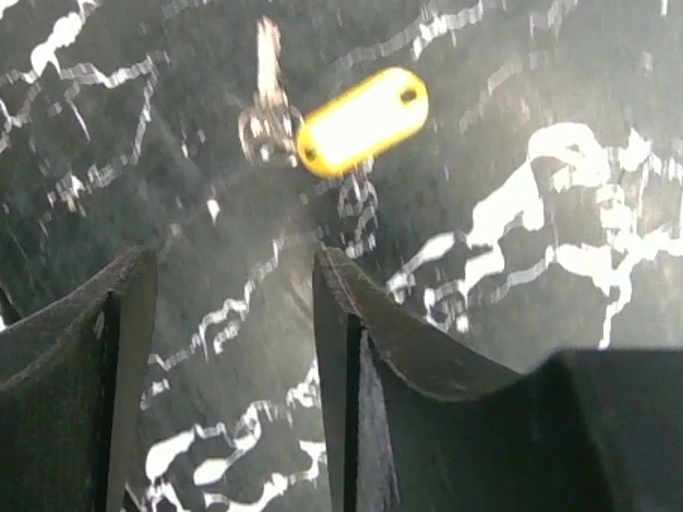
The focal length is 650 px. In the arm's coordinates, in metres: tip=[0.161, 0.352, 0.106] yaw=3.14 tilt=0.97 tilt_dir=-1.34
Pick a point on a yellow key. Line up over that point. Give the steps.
Yellow key: pixel (364, 123)
Spot straight below the gripper: (321, 247)
Error right in the picture ≈ 0.017 m
Error up in the picture ≈ 0.043 m
Picture right, in the arm's axes = (cos(yaw), sin(yaw)) = (cos(3.14), sin(3.14)) = (-1.000, 0.002)
Picture up, in the arm's axes = (-sin(yaw), cos(yaw)) = (-0.002, -1.000)
Move = error right * picture right + error up * picture up = 0.017 * (-1.000, 0.002) + 0.043 * (-0.002, -1.000) = (-0.017, -0.043) m
New position = tip + move = (0.161, 0.352) + (-0.017, -0.043) = (0.144, 0.309) m
Distance to move = sqrt((-0.017)^2 + (-0.043)^2) = 0.046 m
Already lined up (within 0.02 m)? 0.046 >= 0.02, so no
